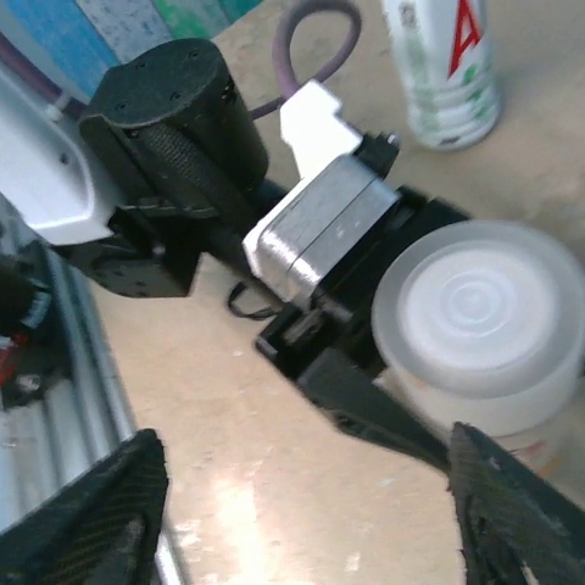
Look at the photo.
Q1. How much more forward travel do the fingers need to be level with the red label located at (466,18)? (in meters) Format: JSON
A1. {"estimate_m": 0.260}

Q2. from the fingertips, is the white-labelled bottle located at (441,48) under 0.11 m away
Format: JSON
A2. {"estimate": false}

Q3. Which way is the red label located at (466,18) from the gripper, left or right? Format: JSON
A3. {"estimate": "right"}

